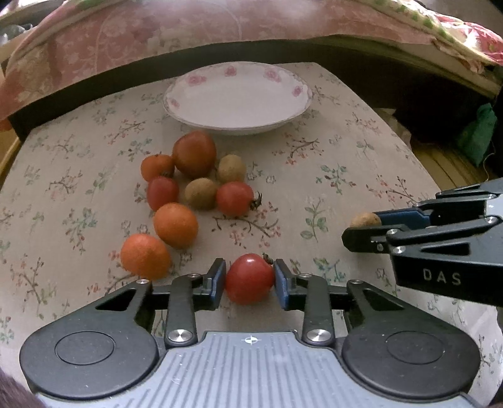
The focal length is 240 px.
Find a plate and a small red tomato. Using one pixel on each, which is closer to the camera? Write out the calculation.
Plate: pixel (228, 98), depth ≈ 29.2 cm
Small red tomato: pixel (250, 276), depth ≈ 13.2 cm
Depths: 13.2 < 29.2
Answer: small red tomato
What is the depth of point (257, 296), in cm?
13.5
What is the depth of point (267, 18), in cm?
29.9
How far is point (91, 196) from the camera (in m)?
0.20
